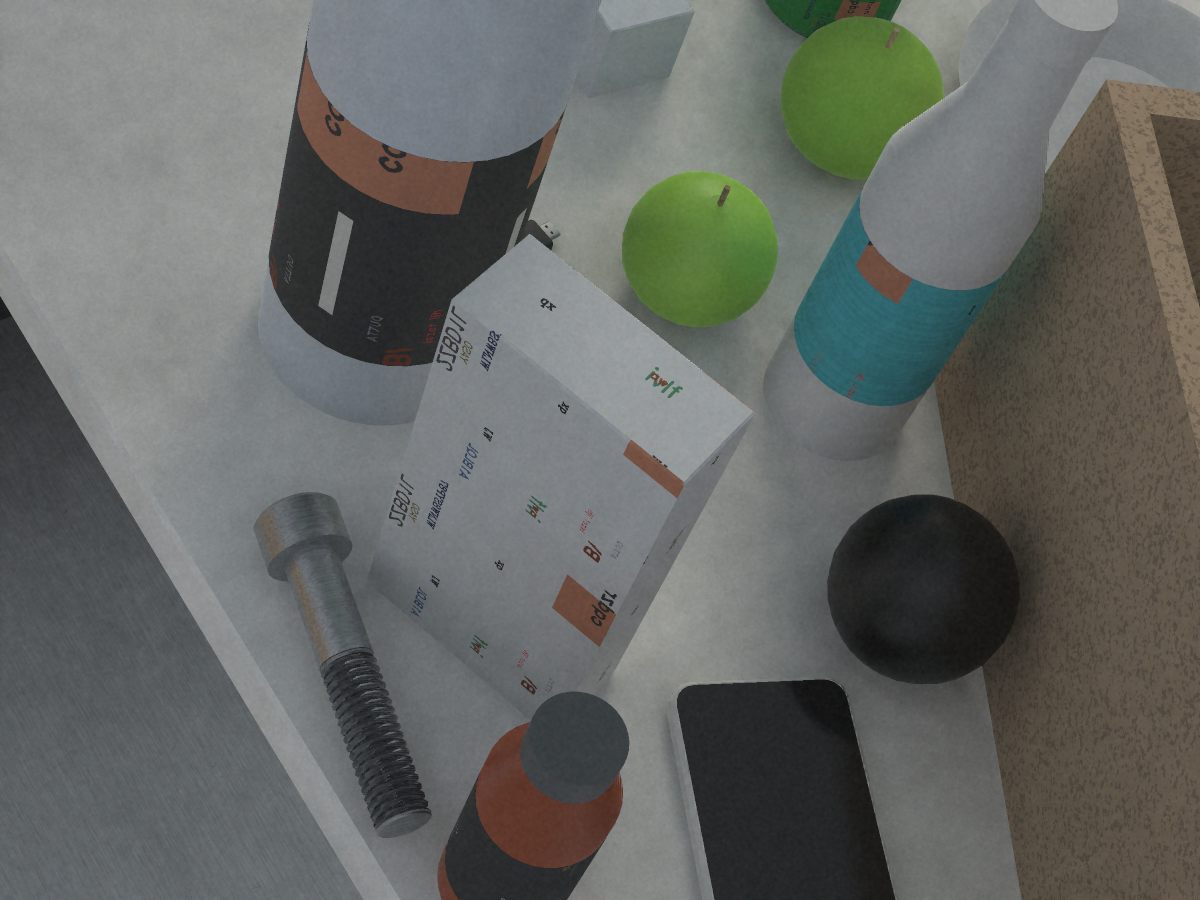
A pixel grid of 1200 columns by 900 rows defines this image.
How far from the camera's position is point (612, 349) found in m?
0.60

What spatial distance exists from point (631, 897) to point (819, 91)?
352 mm

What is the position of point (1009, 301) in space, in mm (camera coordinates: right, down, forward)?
(157, -57, 790)

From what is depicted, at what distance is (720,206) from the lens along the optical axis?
31.59 inches

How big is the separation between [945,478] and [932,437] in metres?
0.02

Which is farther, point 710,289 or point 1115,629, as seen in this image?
point 710,289

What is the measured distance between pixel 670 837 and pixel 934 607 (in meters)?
0.12

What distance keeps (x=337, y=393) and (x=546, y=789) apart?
219mm

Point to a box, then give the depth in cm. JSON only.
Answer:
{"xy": [548, 479], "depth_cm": 62.7}

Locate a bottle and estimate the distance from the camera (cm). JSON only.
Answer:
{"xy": [539, 805], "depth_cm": 60.8}

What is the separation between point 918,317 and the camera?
0.74m

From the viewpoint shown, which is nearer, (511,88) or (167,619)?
(511,88)

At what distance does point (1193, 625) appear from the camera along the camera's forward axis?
637 mm

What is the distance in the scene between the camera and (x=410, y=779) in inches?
26.87

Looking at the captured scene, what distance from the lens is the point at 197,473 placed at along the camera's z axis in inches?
29.52

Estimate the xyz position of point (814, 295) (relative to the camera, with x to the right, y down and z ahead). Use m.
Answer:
(0.081, -0.059, 0.781)

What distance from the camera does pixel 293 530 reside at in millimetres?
713

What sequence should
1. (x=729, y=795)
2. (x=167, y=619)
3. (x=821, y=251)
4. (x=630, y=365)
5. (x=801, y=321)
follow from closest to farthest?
(x=630, y=365), (x=729, y=795), (x=801, y=321), (x=821, y=251), (x=167, y=619)

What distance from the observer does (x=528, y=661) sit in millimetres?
703
